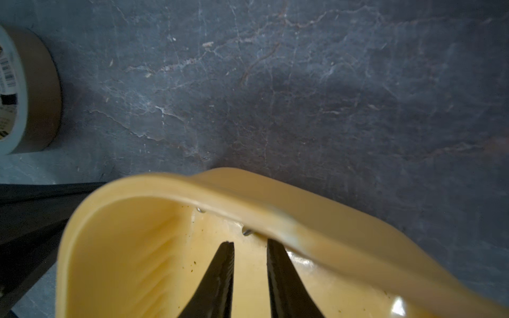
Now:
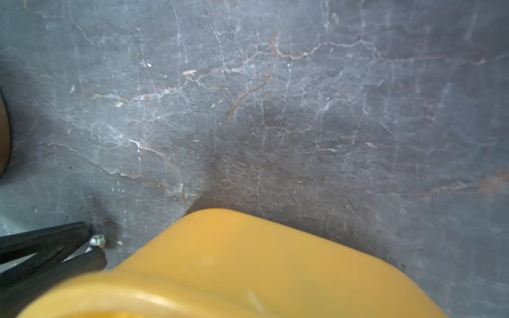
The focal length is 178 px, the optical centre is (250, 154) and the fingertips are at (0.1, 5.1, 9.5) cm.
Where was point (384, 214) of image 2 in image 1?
[385, 175]
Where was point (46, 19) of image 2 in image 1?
[93, 4]
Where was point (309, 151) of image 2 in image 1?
[313, 113]
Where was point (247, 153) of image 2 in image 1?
[256, 117]
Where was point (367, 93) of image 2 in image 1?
[370, 56]
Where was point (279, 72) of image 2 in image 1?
[287, 40]
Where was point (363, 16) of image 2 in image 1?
out of view
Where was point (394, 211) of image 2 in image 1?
[395, 173]
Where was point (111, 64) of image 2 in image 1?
[143, 40]
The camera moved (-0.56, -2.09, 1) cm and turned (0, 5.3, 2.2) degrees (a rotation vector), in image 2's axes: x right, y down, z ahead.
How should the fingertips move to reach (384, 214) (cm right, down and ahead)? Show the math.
In image 1: (385, 175)
Lens distortion: small
Corrected for the turn = (385, 175) rotated by (0, -5.3, -2.2) degrees = (361, 169)
Shift in y = 169 − 214 = -45 px
Pixels from centre = 169 − 154 = 15 px
Depth = (focal length × move down − pixels from centre × move ahead) / shift = (178 × (-2.09) − 15 × 1) / (-45) = (-372.02 − 15) / (-45) = -387.02 / (-45) = 8.6 cm
Right of the camera ≈ 6.5 cm
Down from the camera ≈ 2.7 cm
Offset = (right, down, depth) − fingertips = (6.5, 2.7, 8.6) − (0.1, 5.1, 9.5) = (6.4, -2.4, -0.9) cm
Would closing now pinch that exact spot? no
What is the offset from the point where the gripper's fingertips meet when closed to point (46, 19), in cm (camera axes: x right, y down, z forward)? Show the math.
In image 1: (93, 4)
Lens distortion: small, but non-square pixels can throw off triangulation
Depth ≈ 10.9 cm
Right of the camera ≈ -12.6 cm
Down from the camera ≈ -7.7 cm
Offset = (right, down, depth) − fingertips = (-12.6, -7.7, 10.9) − (0.1, 5.1, 9.5) = (-12.7, -12.8, 1.4) cm
Would closing now pinch that exact spot? no
